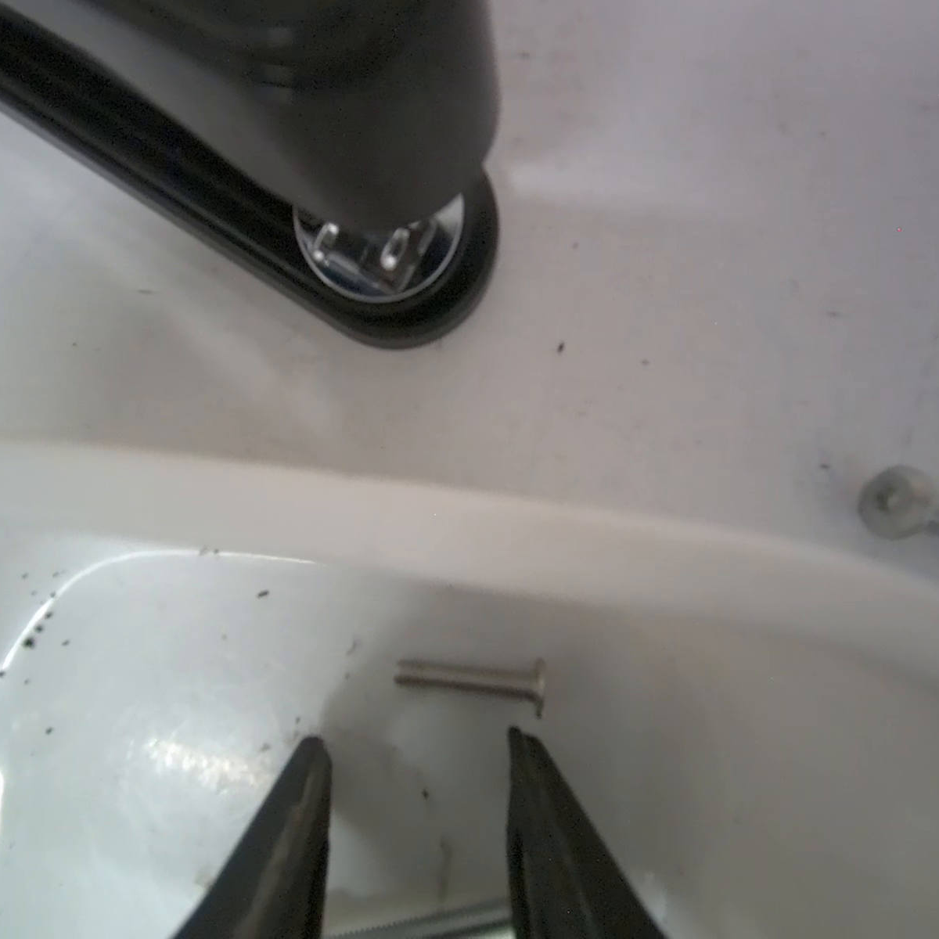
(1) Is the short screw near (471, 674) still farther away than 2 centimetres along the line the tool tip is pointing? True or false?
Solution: False
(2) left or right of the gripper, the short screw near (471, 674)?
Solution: Right
